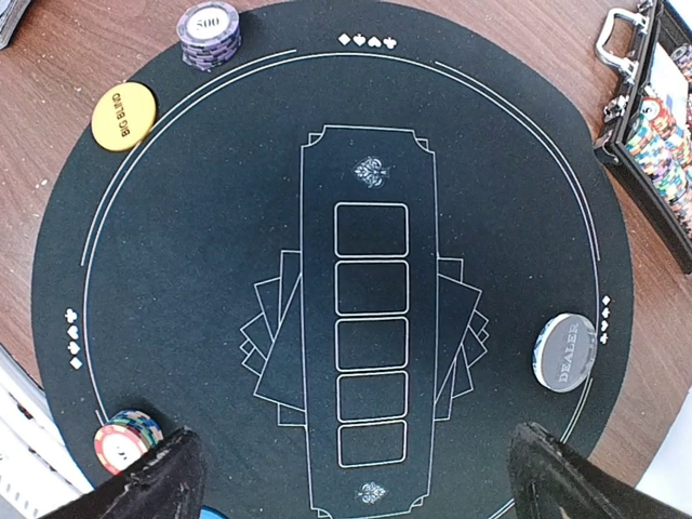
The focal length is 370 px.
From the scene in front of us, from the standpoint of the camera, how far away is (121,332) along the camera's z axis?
20.0 centimetres

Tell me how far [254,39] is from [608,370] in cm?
38.4

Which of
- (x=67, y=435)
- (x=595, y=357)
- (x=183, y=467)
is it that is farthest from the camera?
(x=595, y=357)

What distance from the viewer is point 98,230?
19.8cm

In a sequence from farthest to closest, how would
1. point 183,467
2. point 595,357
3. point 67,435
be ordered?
point 595,357 → point 67,435 → point 183,467

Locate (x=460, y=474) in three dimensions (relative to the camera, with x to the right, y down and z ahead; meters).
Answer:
(0.081, 0.163, 0.234)

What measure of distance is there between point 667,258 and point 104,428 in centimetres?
49.0

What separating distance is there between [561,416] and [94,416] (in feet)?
1.17

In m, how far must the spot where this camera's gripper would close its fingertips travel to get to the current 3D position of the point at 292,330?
0.13

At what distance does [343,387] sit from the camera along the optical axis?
0.727 feet

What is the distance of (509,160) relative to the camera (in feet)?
0.79

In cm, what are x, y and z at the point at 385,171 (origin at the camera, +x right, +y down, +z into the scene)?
(2.1, -5.3, 22.7)

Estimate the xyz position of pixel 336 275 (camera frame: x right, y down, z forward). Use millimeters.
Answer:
(-9, 11, 222)

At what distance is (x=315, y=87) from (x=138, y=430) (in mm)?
244

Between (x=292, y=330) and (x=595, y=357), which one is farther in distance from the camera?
(x=595, y=357)

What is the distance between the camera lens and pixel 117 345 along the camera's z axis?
0.20 meters

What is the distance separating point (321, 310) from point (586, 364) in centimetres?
21.3

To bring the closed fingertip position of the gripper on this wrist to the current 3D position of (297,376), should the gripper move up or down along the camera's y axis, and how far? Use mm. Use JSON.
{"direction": "down", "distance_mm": 20}

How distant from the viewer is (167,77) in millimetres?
206

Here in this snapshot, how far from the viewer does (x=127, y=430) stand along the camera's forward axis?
0.17 m

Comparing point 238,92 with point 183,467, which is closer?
point 183,467

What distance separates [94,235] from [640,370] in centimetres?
46.8

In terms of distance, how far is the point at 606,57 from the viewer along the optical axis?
9.89 inches

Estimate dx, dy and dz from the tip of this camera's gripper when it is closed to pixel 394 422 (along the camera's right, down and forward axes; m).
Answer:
(0.027, 0.056, 0.134)

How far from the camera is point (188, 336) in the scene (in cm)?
20.7

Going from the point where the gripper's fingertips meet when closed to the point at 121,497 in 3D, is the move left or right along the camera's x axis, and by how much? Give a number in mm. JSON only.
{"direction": "left", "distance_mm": 50}

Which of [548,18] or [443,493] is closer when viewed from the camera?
[443,493]
